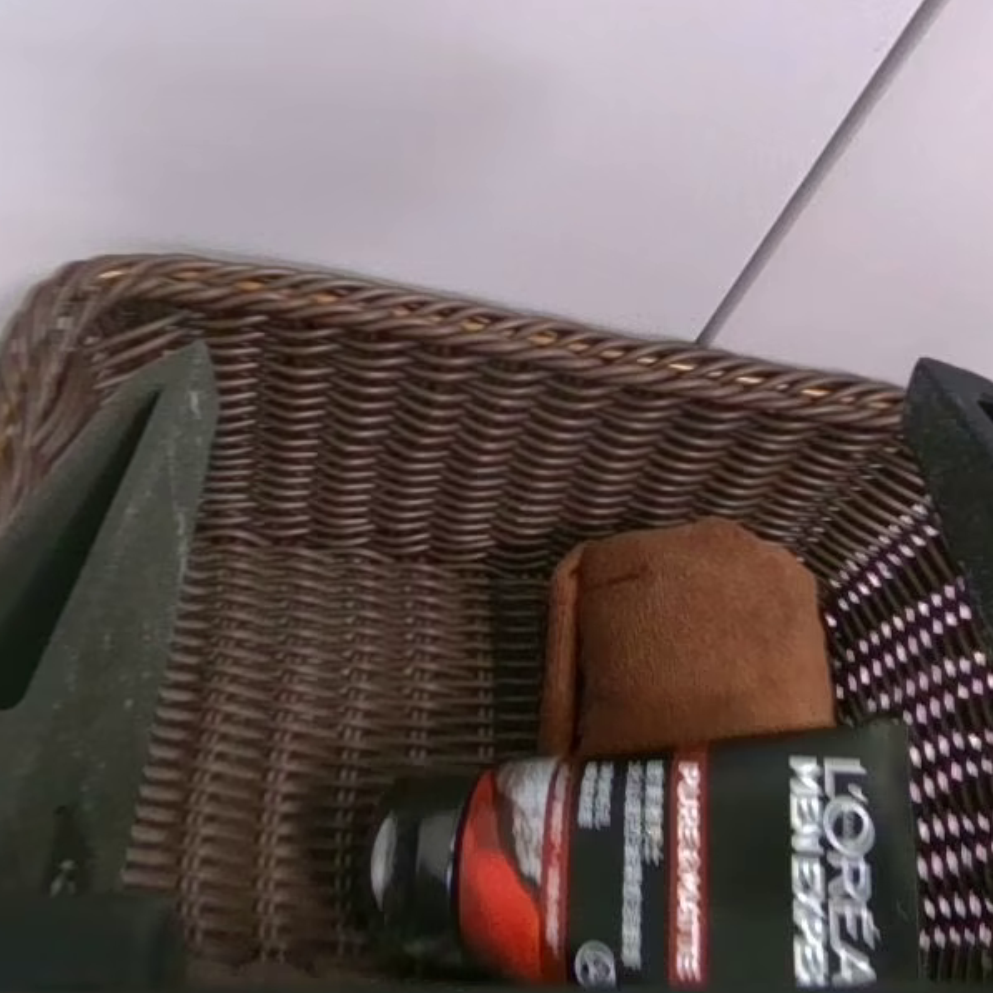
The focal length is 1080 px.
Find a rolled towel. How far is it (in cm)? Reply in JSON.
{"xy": [692, 631], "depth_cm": 29.3}
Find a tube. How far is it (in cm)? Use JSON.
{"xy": [652, 872], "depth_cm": 24.4}
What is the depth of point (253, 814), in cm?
30.3
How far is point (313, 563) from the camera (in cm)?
35.1
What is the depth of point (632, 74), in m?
0.234
